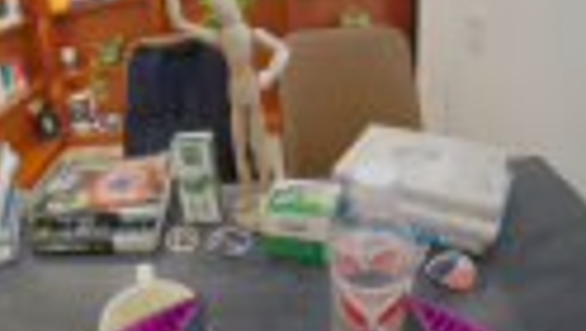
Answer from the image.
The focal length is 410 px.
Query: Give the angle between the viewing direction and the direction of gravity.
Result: 60°
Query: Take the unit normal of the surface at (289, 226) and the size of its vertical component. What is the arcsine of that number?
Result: 4°
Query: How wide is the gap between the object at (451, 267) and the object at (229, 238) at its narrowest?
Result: 9.3 inches
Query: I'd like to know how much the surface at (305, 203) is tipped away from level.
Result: 3°
